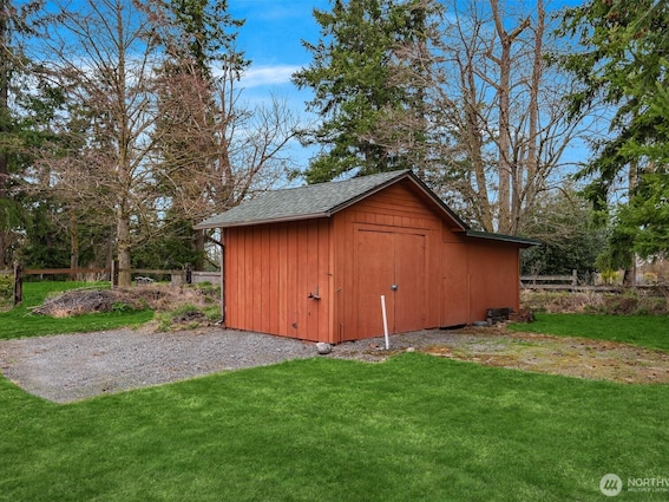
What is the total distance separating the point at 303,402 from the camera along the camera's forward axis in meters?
4.88

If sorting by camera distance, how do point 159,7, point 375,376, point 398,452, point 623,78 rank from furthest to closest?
point 159,7, point 623,78, point 375,376, point 398,452

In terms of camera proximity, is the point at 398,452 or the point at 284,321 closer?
the point at 398,452

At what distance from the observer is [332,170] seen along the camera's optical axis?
22.2m

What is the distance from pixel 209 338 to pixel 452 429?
591cm

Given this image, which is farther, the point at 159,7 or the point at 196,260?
the point at 196,260

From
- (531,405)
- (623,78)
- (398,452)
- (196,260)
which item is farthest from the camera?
(196,260)

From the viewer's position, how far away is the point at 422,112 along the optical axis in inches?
691

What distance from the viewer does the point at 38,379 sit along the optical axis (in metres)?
5.96

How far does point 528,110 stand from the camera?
15.8m

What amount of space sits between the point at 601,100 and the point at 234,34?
58.8 ft

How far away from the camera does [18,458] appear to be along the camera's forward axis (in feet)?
11.4

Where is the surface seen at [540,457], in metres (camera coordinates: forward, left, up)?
(3.49, -1.44, -1.44)

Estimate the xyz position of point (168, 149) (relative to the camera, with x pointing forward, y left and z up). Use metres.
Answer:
(15.22, 5.08, 3.10)

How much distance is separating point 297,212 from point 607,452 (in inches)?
229

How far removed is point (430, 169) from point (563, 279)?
20.1 feet

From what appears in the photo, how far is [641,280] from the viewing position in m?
24.7

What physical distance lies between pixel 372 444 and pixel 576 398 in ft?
7.97

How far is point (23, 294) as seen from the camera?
1528 cm

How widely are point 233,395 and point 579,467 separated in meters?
3.23

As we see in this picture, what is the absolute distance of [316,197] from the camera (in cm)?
919

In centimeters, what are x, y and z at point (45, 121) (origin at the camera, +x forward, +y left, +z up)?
(2354, 1368, 614)

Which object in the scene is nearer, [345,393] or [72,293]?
[345,393]
